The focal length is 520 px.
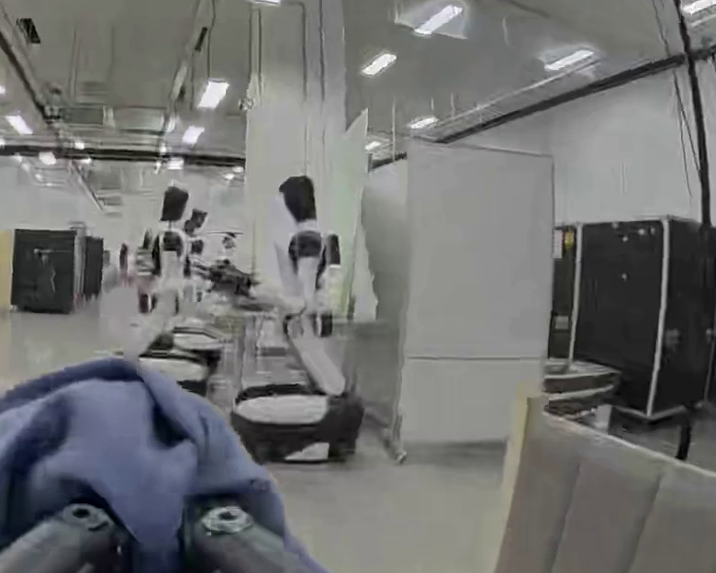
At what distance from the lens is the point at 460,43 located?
7072mm

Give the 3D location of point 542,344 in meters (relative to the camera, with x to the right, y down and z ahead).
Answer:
(1.158, 0.355, 3.194)

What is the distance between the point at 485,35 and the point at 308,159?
143.22 inches

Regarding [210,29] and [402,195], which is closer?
[402,195]

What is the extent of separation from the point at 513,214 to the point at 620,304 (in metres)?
1.39

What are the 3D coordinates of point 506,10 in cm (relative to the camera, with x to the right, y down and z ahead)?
(248.6, -393.1, 712.0)

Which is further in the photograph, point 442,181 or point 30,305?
point 30,305

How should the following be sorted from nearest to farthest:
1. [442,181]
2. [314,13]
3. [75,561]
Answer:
1. [75,561]
2. [442,181]
3. [314,13]

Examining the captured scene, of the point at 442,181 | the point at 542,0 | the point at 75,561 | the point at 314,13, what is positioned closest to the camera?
the point at 75,561

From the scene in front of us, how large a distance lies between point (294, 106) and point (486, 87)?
130.91 inches

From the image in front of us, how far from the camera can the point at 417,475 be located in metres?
2.70

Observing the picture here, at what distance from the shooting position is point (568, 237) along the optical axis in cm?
437.6

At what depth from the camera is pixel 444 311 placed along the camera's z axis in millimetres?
3014

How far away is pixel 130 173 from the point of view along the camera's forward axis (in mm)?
6980

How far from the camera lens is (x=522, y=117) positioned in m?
8.12

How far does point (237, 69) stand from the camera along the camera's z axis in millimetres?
6647

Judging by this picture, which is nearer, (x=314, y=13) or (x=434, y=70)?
(x=314, y=13)

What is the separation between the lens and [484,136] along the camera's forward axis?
873.7 cm

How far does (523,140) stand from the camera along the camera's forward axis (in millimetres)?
8150

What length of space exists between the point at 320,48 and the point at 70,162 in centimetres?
398.1

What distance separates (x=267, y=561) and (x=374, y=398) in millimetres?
3321

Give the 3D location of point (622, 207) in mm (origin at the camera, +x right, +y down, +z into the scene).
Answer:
(3489, -924, 6362)

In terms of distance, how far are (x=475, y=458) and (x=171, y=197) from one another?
2590 mm
